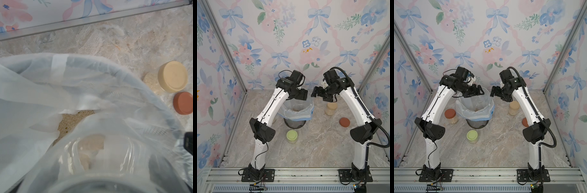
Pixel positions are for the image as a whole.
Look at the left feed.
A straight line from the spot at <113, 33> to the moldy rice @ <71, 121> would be 324 millimetres long.
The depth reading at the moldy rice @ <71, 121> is 317 millimetres.
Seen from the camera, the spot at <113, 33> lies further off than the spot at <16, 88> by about 306 millimetres.
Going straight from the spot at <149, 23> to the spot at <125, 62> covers 194 millimetres.
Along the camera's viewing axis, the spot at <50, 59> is 88 millimetres out.
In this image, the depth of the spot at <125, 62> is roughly 388 millimetres.
